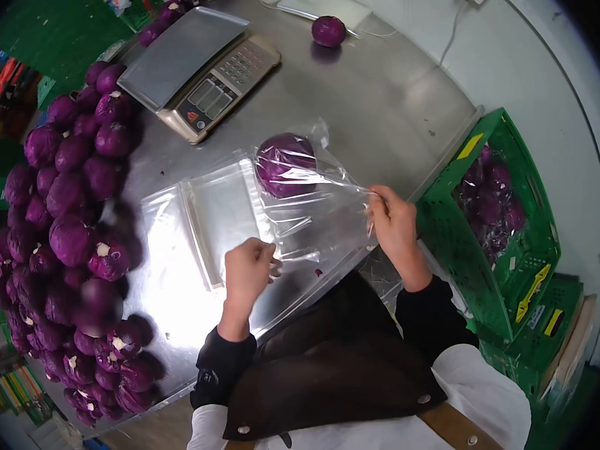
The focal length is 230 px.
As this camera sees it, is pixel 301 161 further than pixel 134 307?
No

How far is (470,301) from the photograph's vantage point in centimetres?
66.5

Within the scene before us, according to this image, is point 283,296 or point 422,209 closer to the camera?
point 283,296

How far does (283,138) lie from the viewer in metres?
0.39

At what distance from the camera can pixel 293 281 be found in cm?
51.7

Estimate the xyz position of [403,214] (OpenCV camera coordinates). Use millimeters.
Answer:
(152, -15, 311)

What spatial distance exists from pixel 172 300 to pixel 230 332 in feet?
1.09

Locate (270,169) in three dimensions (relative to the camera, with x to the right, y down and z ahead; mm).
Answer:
(-51, -99, 396)

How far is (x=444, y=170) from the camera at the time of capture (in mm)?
502

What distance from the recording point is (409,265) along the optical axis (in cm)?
31.9

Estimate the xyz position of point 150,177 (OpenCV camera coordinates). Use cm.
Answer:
(-40.6, -13.1, 52.5)

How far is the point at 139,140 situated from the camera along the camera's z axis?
523 millimetres

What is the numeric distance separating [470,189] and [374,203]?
0.46m

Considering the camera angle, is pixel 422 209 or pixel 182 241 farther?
pixel 422 209

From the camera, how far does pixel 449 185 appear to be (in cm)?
41.2

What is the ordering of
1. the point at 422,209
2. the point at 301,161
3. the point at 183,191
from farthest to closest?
the point at 422,209, the point at 183,191, the point at 301,161

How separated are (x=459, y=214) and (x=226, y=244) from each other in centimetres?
53.4

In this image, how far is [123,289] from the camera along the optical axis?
0.54 m

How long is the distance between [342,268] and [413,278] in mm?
202

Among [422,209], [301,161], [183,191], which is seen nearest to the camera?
[301,161]

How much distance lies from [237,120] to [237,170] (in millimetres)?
142

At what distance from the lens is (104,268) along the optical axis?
16.36 inches

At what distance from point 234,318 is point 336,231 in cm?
35.2
